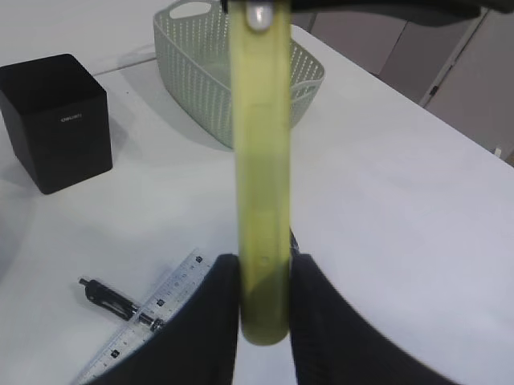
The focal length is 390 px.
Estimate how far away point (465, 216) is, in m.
0.502
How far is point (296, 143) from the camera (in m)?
0.531
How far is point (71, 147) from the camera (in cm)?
37.4
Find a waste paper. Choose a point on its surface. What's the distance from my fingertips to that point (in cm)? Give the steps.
Where the fingertips would meet: at (264, 283), depth: about 12.0 cm
Waste paper: at (260, 160), depth: about 9.9 cm
Forward = object depth - fingertip depth = 9.9 - 12.0 = -2.1 cm
Right of the fingertips: about -0.1 cm
Down from the fingertips: about -3.6 cm
Distance = sqrt(forward^2 + right^2 + down^2) = sqrt((-2.1)^2 + (-0.1)^2 + (-3.6)^2) = 4.2 cm
